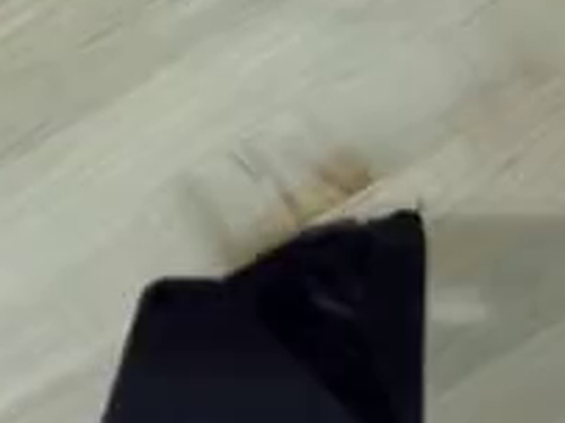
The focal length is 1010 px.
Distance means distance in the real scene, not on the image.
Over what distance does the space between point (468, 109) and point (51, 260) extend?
0.19m

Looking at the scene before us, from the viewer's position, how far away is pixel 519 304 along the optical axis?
42.3 centimetres

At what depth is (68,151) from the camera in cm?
45.8

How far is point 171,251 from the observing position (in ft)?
1.47

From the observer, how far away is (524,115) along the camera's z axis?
431 mm

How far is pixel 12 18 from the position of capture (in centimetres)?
46.8

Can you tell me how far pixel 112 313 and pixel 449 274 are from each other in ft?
0.47

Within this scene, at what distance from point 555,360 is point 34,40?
26.7cm

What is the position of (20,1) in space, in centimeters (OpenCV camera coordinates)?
(-11.4, -9.4, 46.8)

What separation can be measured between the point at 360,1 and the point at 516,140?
9.3 centimetres

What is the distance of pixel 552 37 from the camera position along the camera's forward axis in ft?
1.42

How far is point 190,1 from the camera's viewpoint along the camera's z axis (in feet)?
1.50

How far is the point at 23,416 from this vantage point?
0.45 m

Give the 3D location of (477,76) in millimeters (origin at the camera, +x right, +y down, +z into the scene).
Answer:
(86, -59, 436)

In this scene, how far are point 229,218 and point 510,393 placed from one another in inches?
5.55

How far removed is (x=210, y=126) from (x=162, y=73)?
3.2 centimetres

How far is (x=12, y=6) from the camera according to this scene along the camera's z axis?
1.536 feet

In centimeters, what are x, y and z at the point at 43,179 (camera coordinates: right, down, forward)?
(-10.2, -1.4, 45.8)
